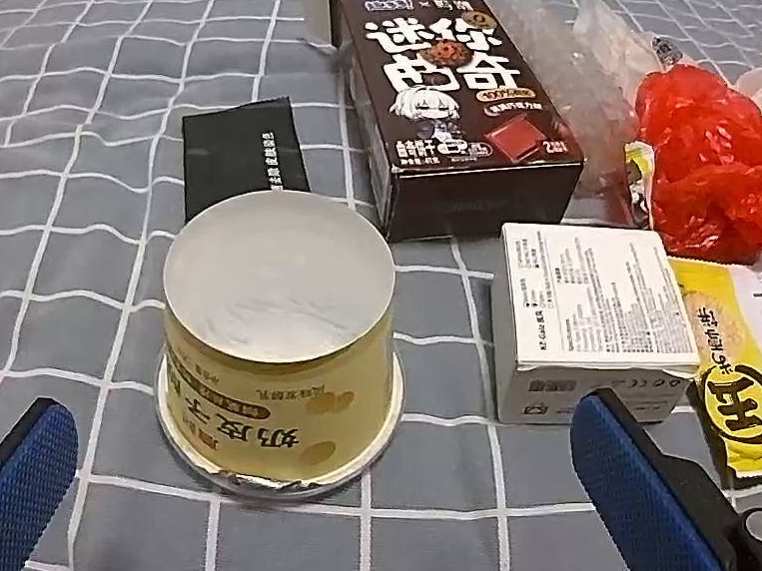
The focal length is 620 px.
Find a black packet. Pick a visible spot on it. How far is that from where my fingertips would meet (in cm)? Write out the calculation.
Where the fingertips would meet: pixel (320, 398), depth ≈ 13.1 cm
Black packet: pixel (235, 152), depth ≈ 30.0 cm
Forward = object depth - fingertip depth = 30.0 - 13.1 = 16.9 cm
Right of the fingertips ≈ -4.2 cm
Down from the fingertips ≈ -7.7 cm
Distance = √(forward² + right² + down²) = √(16.9² + (-4.2)² + (-7.7)²) = 19.0 cm
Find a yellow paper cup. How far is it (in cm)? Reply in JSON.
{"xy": [279, 394], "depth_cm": 15.5}
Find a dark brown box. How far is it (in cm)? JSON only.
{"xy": [467, 142], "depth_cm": 25.2}
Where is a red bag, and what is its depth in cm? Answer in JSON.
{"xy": [728, 183], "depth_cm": 24.4}
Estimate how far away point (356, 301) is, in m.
0.160
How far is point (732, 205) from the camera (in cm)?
24.6
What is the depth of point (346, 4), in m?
0.325
